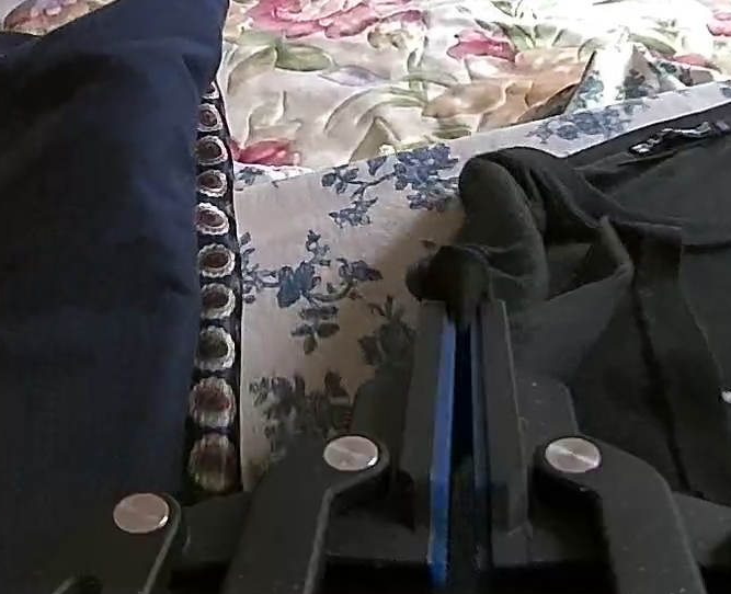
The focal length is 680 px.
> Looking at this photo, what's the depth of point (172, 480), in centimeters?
16.6cm
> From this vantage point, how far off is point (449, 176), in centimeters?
31.2cm
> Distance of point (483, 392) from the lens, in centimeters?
9.3cm
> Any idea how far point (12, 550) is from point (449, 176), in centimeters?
24.3cm
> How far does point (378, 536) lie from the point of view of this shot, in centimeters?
7.4cm
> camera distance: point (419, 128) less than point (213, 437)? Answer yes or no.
No
